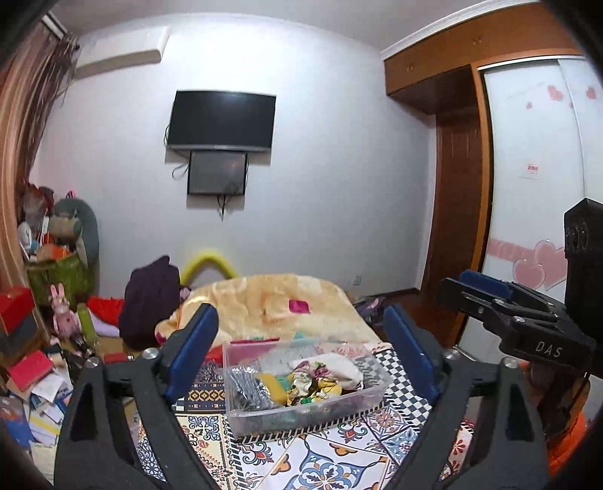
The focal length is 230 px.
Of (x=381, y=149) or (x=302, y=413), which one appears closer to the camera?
(x=302, y=413)

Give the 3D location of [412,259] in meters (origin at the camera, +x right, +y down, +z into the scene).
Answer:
(1.200, 0.172, 2.325)

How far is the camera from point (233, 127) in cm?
138.2

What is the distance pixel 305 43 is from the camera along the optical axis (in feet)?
4.730

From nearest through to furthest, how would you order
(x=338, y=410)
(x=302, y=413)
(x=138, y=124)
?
(x=302, y=413)
(x=338, y=410)
(x=138, y=124)

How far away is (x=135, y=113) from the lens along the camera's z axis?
1150 millimetres

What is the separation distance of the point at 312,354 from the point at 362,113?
1.970 metres

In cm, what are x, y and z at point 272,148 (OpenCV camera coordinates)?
(-21.3, -68.8, 157.9)

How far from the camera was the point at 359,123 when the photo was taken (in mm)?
1769

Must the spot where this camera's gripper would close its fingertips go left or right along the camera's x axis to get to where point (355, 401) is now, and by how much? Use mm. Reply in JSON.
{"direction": "right", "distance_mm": 81}

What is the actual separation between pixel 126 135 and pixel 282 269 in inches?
63.14

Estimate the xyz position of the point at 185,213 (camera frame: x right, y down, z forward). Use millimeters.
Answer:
(-807, -205, 1463)

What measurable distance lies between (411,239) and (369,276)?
0.639m

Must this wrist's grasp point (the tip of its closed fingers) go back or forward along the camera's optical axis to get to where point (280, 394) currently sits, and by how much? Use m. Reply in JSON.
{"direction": "forward", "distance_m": 0.159}

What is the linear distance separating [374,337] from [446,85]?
1.960 m

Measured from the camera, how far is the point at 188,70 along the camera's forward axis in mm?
1207

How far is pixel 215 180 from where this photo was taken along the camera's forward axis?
1419 mm

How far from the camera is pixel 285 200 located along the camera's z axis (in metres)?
1.696

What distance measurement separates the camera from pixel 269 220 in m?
1.685

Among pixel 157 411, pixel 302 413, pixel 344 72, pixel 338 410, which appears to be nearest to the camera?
pixel 157 411

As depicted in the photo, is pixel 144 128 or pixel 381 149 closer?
pixel 144 128

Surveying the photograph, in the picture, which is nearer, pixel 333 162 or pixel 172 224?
pixel 172 224

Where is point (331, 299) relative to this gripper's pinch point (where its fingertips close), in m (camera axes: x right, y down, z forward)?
(0.130, 0.211, 0.867)

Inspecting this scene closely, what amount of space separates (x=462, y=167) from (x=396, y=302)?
5.037 ft

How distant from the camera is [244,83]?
1385 mm

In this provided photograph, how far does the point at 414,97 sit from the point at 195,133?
195.4cm

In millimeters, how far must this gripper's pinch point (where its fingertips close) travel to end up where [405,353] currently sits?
64
